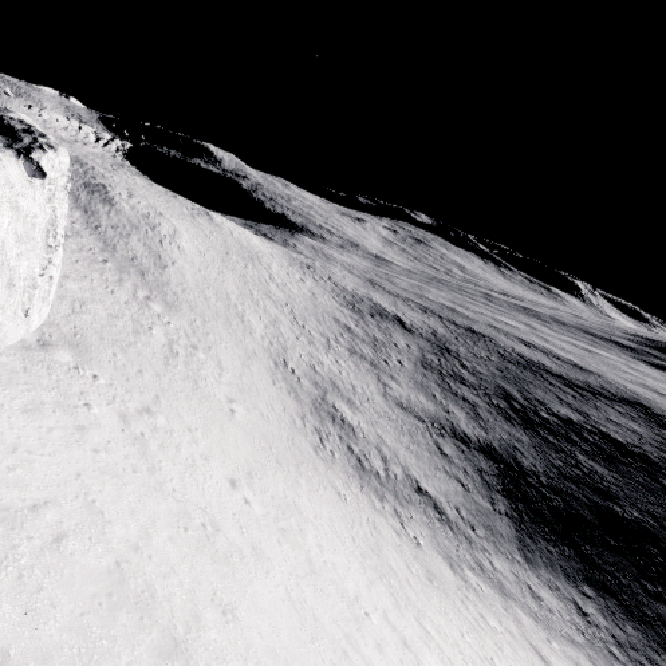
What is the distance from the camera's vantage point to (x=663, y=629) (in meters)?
32.8

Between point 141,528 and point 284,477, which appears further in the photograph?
point 284,477

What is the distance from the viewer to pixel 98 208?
114 ft

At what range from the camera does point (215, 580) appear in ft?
37.7

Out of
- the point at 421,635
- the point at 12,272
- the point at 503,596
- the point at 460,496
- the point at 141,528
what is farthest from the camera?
the point at 460,496

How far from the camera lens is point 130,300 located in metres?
27.2

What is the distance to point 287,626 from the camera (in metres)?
12.0

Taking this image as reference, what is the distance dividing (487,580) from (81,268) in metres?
33.6

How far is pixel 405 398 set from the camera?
1893 inches

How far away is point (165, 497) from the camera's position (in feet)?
44.5

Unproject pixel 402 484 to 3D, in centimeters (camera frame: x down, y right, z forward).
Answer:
(1187, 534, 3455)

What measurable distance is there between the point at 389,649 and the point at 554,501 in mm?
33976

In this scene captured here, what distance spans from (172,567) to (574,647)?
28395 millimetres

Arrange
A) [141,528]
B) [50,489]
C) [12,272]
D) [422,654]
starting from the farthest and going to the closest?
[422,654] > [12,272] > [141,528] > [50,489]

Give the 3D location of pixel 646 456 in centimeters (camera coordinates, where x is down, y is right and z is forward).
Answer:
(1544, 3915, 5770)

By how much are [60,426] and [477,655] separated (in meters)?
20.7

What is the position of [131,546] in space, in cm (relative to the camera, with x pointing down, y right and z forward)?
(520, -493, 1026)

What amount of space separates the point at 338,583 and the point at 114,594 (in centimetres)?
1103

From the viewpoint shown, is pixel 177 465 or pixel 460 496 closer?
pixel 177 465

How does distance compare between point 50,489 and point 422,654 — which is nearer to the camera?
point 50,489

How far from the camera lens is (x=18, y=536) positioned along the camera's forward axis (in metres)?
8.08

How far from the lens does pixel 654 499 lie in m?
48.6

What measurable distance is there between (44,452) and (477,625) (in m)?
23.4
